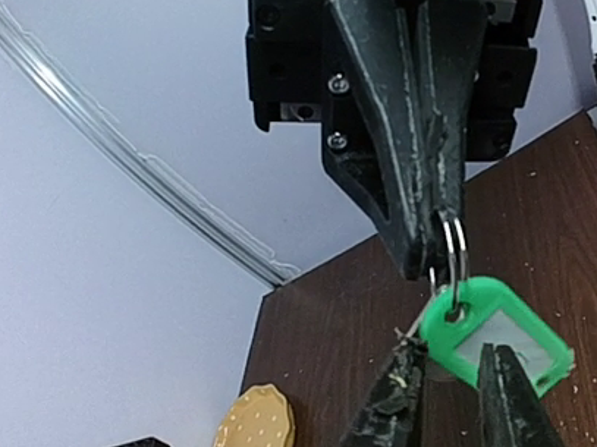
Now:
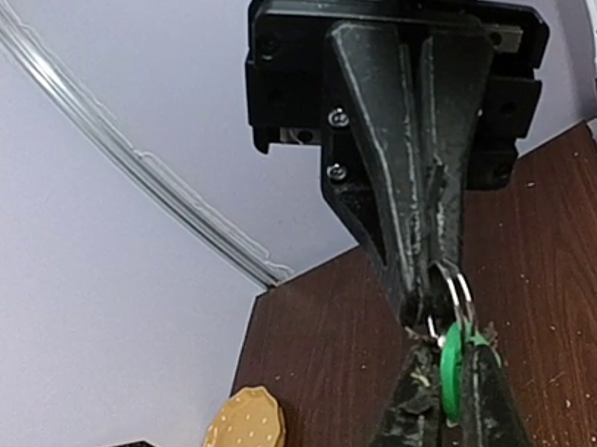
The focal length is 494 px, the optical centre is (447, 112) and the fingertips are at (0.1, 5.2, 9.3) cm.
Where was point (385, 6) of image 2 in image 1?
out of view
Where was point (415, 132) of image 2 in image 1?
[414, 88]
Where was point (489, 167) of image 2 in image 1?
[488, 136]
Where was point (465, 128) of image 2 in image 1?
[463, 84]
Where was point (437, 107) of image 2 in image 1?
[435, 65]
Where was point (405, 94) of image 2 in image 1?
[403, 53]
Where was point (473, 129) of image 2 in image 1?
[470, 87]
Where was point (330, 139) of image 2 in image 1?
[331, 108]
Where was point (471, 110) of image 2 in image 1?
[468, 68]
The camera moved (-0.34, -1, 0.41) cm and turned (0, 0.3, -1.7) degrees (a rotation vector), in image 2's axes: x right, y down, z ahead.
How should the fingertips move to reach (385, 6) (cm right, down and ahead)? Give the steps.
In image 1: out of view, so can't triangulate
Estimated depth ≈ 14.5 cm
Right of the camera = (x - centre x) × depth / focal length = (385 - 447) × 14.5 / 494 = -1.8 cm
Down from the camera = (y - centre y) × depth / focal length = (6 - 112) × 14.5 / 494 = -3.1 cm
From the fingertips = (right, down, depth) - fingertips = (-1.8, -3.1, 14.5) - (0.1, 5.2, 9.3) = (-1.9, -8.3, 5.2) cm
If I closed now, would that point be between the fingertips? no
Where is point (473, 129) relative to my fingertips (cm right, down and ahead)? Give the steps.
In image 1: (470, 87)
Lens distortion: small
Corrected for the turn = (470, 87) rotated by (0, -0.3, 1.7) degrees = (468, 88)
Disparity in y = 88 - 129 = -41 px
Pixels from centre = 88 - 112 = -24 px
Depth = (focal length × move down - pixels from centre × move ahead) / disparity = (494 × (-1) - (-24) × 0.41) / (-41) = (-494 - (-9.84)) / (-41) = -484.16 / (-41) = 11.8 cm
Right of the camera = (x - centre x) × depth / focal length = (473 - 447) × 11.8 / 494 = 0.6 cm
Down from the camera = (y - centre y) × depth / focal length = (129 - 112) × 11.8 / 494 = 0.4 cm
From the fingertips = (right, down, depth) - fingertips = (0.6, 0.4, 11.8) - (0.1, 5.2, 9.3) = (0.5, -4.8, 2.5) cm
If I closed now, would that point be between the fingertips? no
